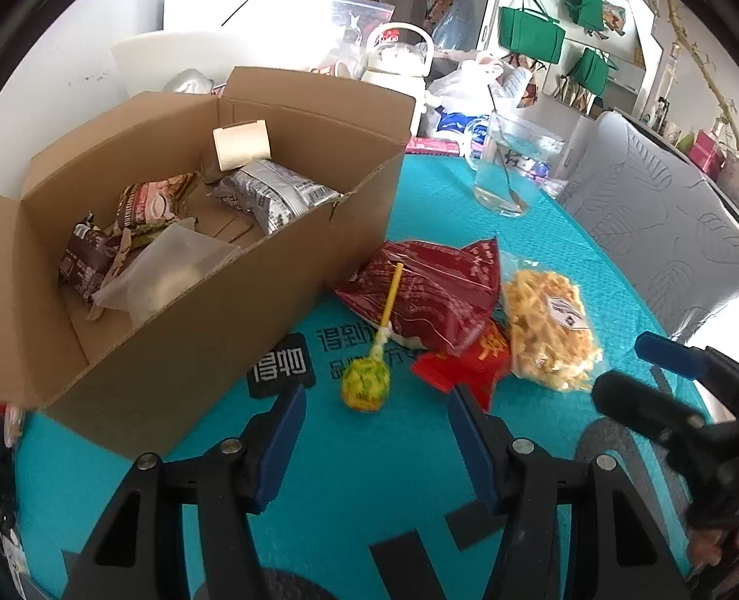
The dark red bag located at x=424, y=292 sits sixteen centimetres from the camera.
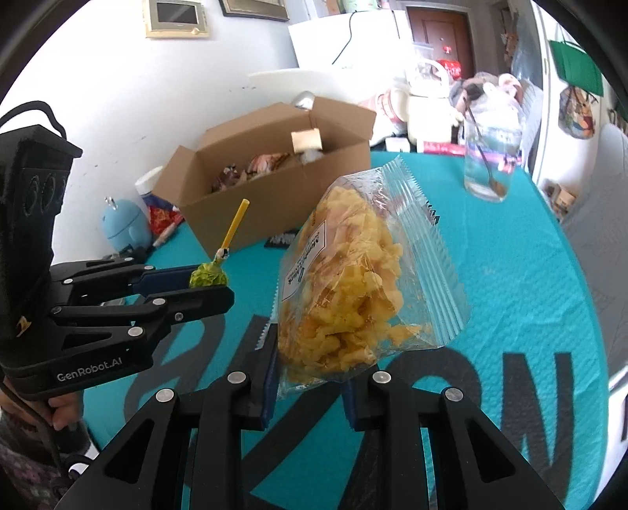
The point at x=223, y=255 sits fourteen centimetres from the camera.
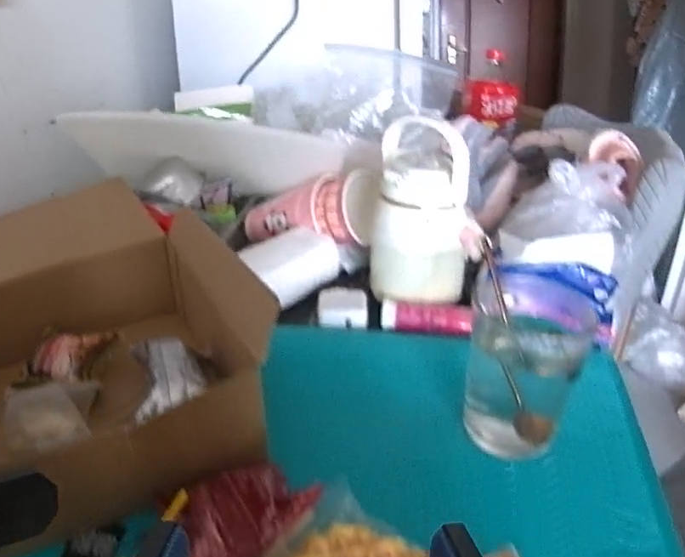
The point at x=255, y=425 sits thirty-two centimetres from the camera.
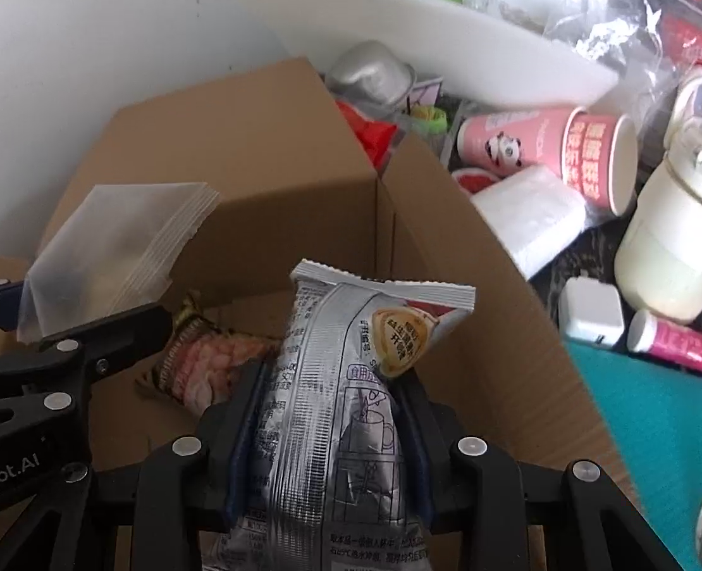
The packet located at x=338, y=439 sits eight centimetres from the camera.
